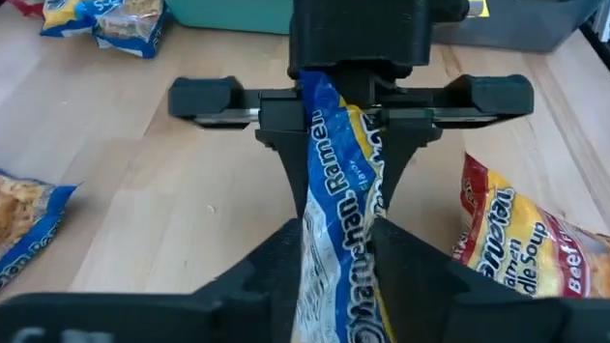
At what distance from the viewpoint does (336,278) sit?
0.362 feet

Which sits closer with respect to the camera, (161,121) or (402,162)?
(402,162)

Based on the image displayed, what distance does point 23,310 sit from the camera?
0.116 ft

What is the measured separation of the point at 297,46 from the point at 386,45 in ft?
0.116

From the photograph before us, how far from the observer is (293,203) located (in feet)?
0.782

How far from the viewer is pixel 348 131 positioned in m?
0.129

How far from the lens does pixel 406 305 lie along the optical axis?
77 millimetres

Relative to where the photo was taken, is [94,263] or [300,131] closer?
[300,131]

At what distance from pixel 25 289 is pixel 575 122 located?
0.467 m

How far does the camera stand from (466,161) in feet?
0.701

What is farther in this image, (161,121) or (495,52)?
(495,52)

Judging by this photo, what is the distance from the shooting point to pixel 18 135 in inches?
10.54

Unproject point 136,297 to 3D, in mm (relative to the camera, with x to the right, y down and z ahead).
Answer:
(-19, 14, 36)

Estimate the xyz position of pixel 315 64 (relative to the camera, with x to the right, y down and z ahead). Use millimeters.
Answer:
(4, -42, 123)

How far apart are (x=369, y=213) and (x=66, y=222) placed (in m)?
0.225

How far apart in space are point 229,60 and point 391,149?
24.2 centimetres

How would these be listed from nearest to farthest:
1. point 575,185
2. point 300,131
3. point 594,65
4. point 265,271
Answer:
1. point 265,271
2. point 300,131
3. point 575,185
4. point 594,65

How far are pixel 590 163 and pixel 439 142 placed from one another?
0.132m

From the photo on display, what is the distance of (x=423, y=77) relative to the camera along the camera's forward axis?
0.328 m

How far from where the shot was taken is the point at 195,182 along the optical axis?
247mm

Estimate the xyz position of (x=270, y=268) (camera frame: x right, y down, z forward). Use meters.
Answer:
(-0.008, 0.021, 0.069)

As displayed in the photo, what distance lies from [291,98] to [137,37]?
25.0cm

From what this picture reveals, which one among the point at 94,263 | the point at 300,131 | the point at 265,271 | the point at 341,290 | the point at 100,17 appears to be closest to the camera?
the point at 265,271
